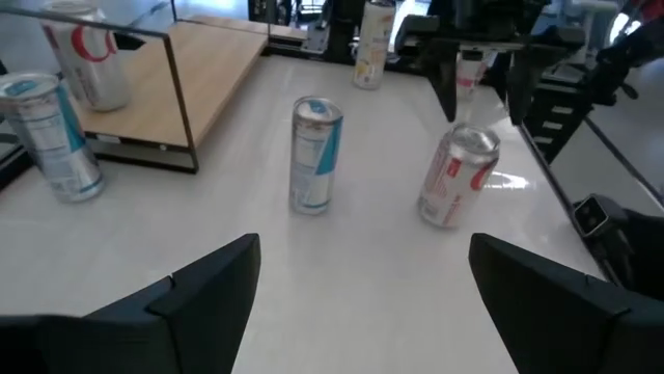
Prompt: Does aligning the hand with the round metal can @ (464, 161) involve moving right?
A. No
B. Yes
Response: B

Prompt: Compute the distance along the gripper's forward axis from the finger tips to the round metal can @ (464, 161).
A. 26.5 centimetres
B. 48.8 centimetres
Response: A

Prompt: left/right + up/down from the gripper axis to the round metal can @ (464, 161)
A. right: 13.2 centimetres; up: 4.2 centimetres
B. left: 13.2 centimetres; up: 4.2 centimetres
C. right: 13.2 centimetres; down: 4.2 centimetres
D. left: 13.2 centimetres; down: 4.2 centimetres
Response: C

